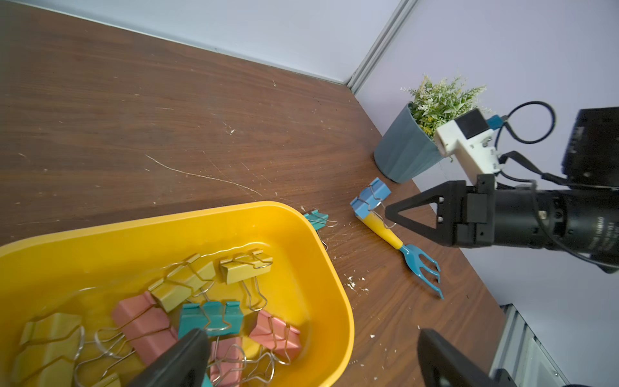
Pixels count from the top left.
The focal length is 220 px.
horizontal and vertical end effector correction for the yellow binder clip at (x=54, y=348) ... 17.6 cm to the left; 5.9 cm down
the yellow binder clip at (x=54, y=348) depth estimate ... 14.8 cm
